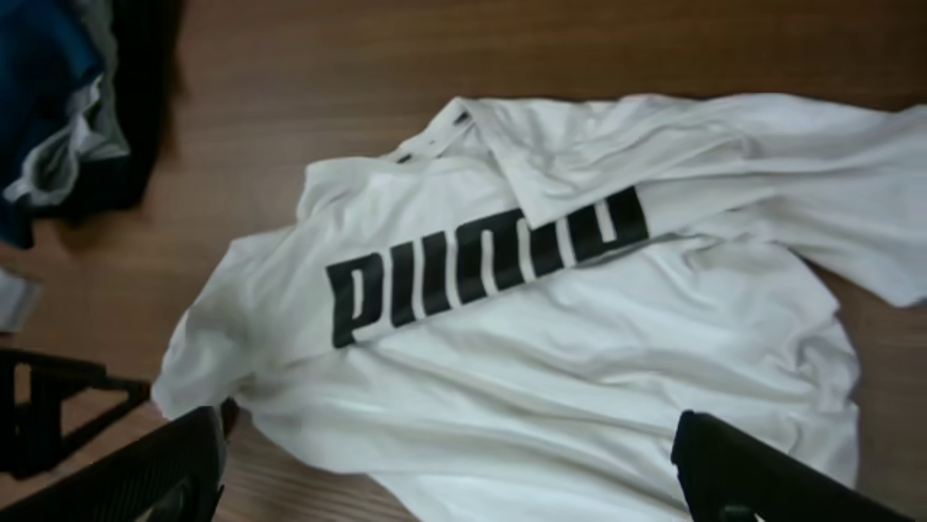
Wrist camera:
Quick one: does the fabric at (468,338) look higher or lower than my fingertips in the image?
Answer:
higher
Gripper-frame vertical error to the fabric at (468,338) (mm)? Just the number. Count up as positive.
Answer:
-139
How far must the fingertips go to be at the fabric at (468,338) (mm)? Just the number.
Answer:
276
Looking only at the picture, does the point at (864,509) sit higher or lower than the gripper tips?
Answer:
lower
